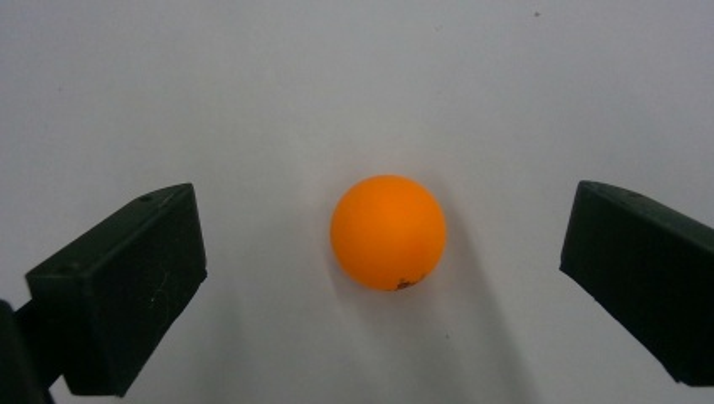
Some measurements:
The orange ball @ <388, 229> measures 3.8 centimetres across.
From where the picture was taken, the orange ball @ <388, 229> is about 11.4 centimetres away.
